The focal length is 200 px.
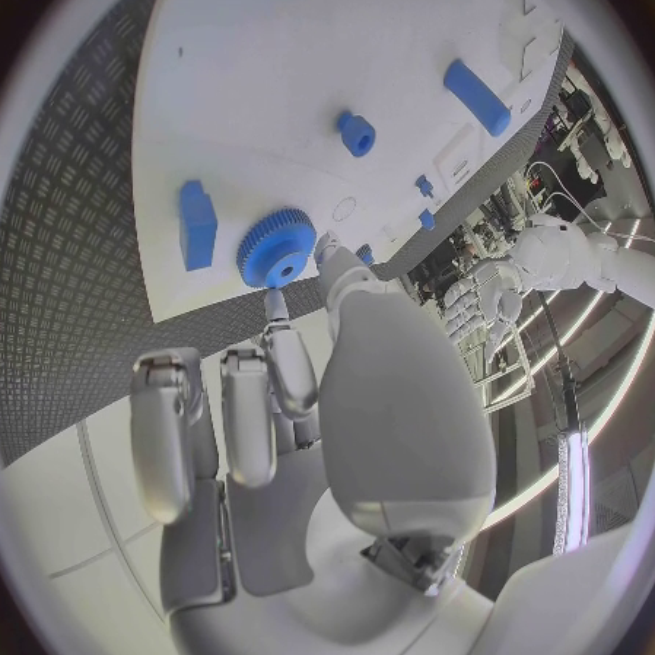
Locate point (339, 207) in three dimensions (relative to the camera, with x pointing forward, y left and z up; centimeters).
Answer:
(15.0, -1.0, 7.8)

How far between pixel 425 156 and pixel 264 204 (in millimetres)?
152

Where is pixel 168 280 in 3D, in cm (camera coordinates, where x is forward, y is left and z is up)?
(9.5, 9.7, 2.3)

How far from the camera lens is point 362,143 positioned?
0.236ft

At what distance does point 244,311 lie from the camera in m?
0.207

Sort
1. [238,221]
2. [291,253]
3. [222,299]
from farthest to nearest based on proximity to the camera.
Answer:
[222,299]
[291,253]
[238,221]

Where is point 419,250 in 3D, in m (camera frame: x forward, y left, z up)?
(0.502, -0.258, 0.174)

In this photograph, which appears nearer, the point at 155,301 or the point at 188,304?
the point at 155,301

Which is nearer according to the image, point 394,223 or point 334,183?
point 334,183

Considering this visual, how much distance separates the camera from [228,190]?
79 millimetres

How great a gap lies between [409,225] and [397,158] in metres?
0.174

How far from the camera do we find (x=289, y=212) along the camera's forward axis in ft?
0.381

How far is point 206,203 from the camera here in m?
0.062

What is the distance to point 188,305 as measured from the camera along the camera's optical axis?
129mm

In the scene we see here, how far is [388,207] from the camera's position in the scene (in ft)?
0.646

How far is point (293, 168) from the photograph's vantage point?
92mm

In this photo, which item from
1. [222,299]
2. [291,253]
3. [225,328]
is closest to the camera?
[291,253]

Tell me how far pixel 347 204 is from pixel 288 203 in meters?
0.061

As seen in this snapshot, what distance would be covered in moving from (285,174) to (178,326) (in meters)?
0.133

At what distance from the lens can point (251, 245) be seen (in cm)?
11.0

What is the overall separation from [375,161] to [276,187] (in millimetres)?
76

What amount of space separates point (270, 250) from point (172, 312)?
3.37 inches

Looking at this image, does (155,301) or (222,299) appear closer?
(155,301)
